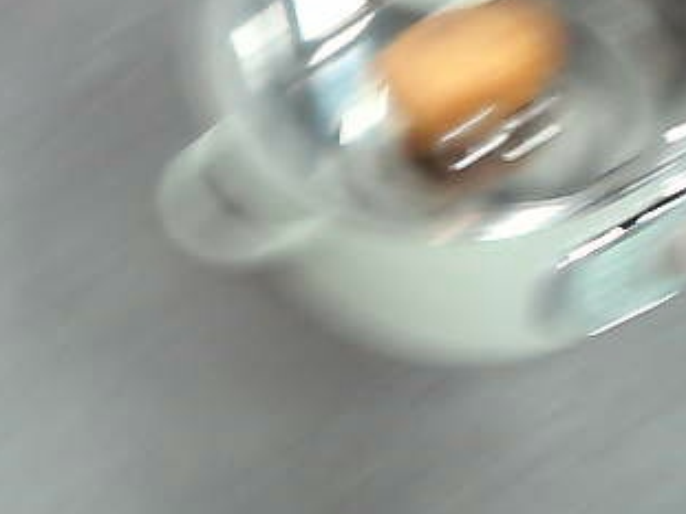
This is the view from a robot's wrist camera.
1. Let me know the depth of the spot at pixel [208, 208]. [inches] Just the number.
17.3
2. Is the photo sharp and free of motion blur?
No, it is blurry.
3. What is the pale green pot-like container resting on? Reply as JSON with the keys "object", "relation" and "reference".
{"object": "pale green pot-like container", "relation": "on", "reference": "grey surface"}
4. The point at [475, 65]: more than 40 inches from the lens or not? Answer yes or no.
no
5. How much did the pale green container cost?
The photo can't tell us what the container cost.
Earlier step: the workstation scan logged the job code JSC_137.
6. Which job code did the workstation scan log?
JSC_137
